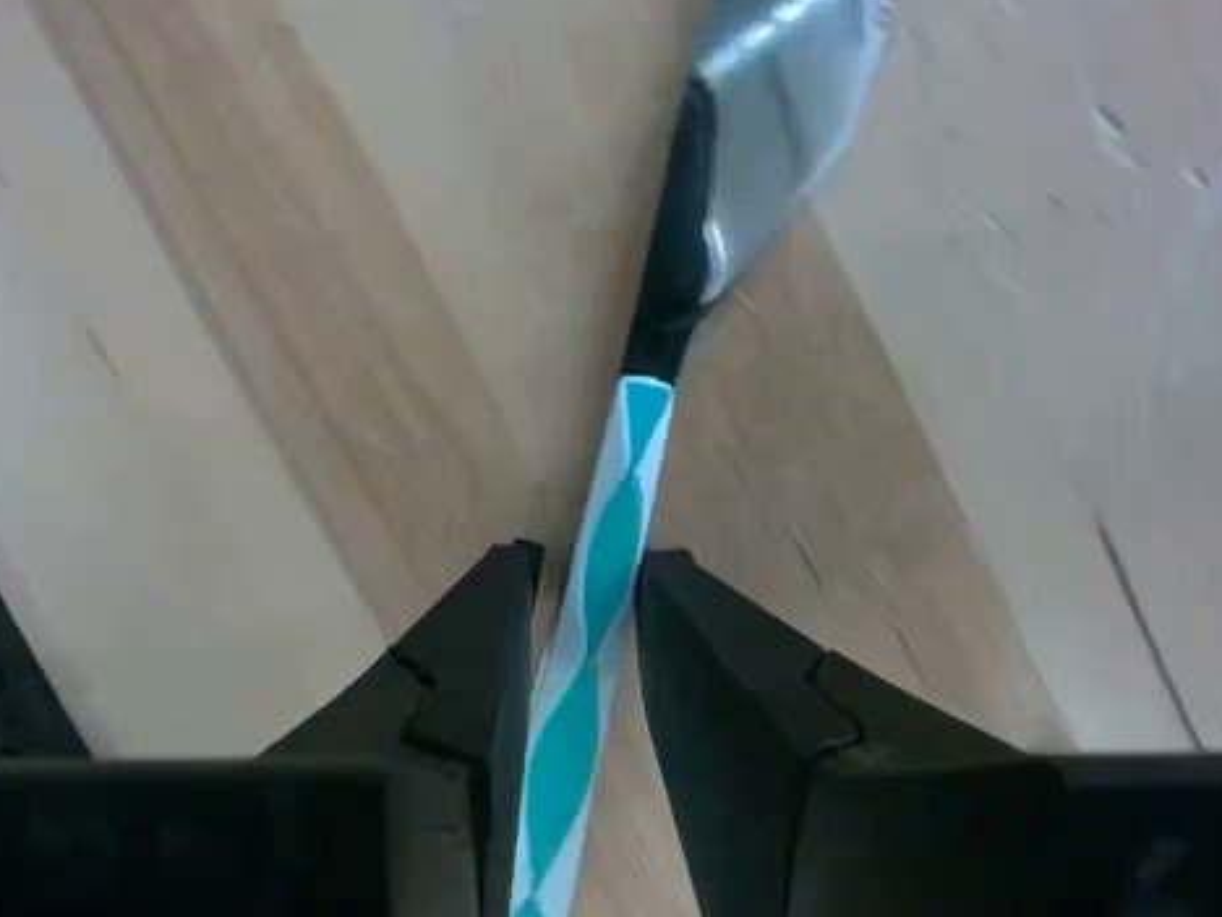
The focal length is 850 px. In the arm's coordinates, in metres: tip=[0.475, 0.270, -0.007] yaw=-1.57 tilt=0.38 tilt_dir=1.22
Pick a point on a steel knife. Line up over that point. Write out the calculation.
Steel knife: pixel (609, 544)
Going straight down, the gripper lands at: (605, 592)
Offset right in the image ≈ 0.003 m
Offset up in the image ≈ 0.011 m
Image right, in the arm's axes = (cos(yaw), sin(yaw)) = (cos(-1.57), sin(-1.57)) = (0.001, -1.000)
Image up, in the arm's axes = (-sin(yaw), cos(yaw)) = (1.000, 0.001)
Move = offset right * image right + offset up * image up = 0.003 * (0.001, -1.000) + 0.011 * (1.000, 0.001) = (0.011, -0.003) m
New position = tip + move = (0.475, 0.270) + (0.011, -0.003) = (0.486, 0.267) m
Length of the move = sqrt(0.011^2 + (-0.003)^2) = 0.011 m
Lined up before moving (within 0.02 m)? 0.011 < 0.02, so yes
